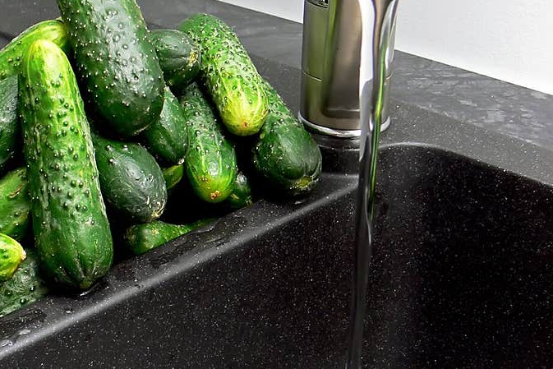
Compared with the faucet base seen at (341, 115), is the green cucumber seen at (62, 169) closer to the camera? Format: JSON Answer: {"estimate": true}
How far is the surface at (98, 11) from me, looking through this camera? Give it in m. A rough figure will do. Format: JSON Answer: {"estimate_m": 0.69}
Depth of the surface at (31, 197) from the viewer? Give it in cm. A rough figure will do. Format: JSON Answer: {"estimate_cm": 67}
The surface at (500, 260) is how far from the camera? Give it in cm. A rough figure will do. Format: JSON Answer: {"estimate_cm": 76}
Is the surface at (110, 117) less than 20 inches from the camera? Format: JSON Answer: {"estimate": false}
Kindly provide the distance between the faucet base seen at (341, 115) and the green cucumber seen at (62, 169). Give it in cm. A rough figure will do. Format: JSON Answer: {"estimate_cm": 20}
